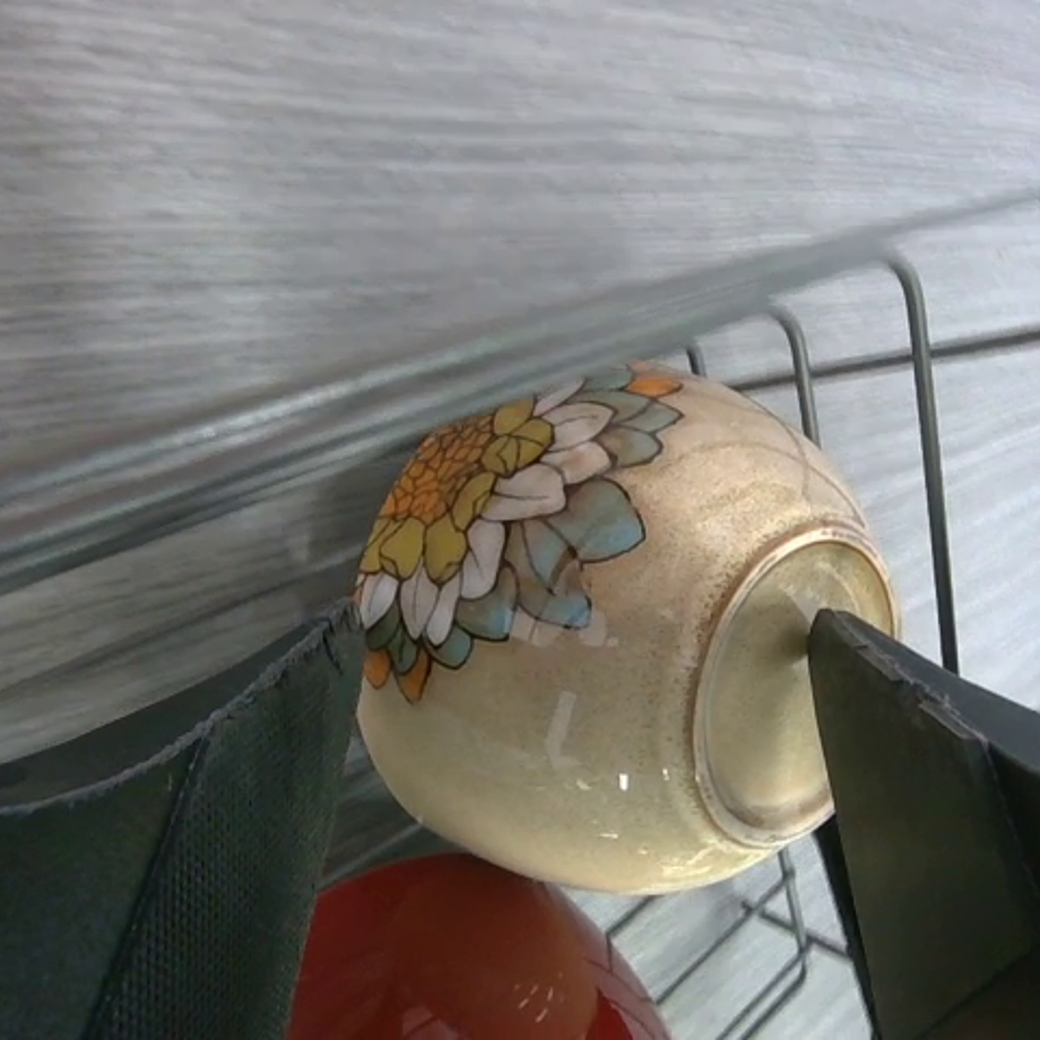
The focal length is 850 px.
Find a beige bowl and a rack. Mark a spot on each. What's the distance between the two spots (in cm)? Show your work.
Beige bowl: at (603, 562), depth ≈ 12.9 cm
Rack: at (161, 477), depth ≈ 15.7 cm
Offset in the image plane ≈ 8.4 cm
Depth offset = 15.7 − 12.9 = 2.8 cm
Straight-line distance = √(offset in the image plane² + depth offset²) = √(8.4² + 2.8²) = 8.9 cm
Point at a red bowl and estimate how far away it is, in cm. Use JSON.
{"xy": [434, 947], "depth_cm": 14.3}
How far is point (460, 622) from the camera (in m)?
0.136
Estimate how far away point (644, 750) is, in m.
0.129
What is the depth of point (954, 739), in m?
0.091
